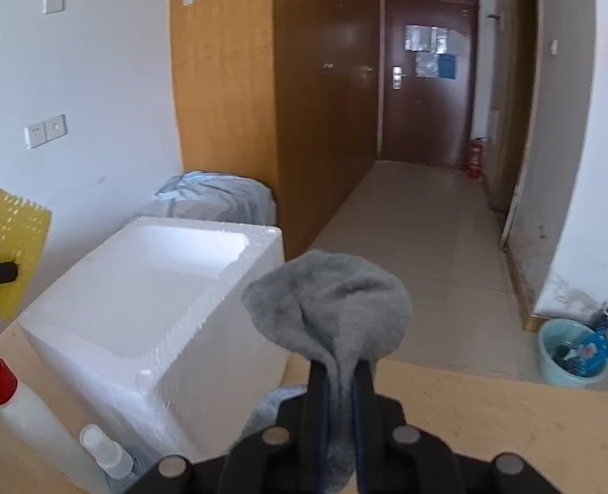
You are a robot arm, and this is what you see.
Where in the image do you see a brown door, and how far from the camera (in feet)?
x=429, y=48, 9.8 feet

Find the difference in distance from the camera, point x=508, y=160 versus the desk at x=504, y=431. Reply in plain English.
Point x=508, y=160 is 6.7 feet farther back.

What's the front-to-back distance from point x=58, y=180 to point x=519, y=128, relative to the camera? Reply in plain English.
The gap is 3.5 feet.

